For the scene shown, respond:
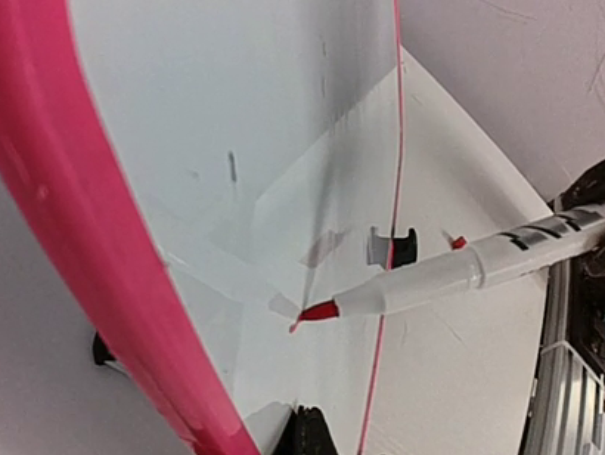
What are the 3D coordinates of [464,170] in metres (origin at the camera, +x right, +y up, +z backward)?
(0.180, 0.060, -0.537)

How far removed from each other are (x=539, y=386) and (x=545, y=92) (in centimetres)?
39.3

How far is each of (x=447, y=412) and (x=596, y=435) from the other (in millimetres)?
215

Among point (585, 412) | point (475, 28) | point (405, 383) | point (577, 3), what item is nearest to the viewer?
point (405, 383)

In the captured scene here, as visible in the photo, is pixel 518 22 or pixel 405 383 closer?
pixel 405 383

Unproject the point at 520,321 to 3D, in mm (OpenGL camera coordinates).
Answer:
(211, -93, -454)

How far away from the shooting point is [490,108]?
65.7cm

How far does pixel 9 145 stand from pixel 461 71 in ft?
2.255

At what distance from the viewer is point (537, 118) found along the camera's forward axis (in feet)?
2.083

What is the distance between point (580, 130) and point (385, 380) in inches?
19.63

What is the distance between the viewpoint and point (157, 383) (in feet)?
0.178

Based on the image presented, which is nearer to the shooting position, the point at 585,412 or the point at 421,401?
the point at 421,401

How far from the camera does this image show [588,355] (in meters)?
0.467

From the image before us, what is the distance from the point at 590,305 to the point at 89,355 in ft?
1.736

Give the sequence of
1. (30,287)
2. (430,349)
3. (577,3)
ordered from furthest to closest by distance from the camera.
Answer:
1. (577,3)
2. (430,349)
3. (30,287)

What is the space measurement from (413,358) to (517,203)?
1.072 feet

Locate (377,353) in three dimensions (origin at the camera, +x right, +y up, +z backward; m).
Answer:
(0.050, -0.084, -0.326)

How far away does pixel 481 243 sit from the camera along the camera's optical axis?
0.101 m

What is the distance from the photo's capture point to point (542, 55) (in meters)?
0.587

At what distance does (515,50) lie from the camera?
1.966 ft

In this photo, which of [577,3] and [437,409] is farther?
[577,3]

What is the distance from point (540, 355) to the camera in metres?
0.447

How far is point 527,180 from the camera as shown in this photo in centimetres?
68.7
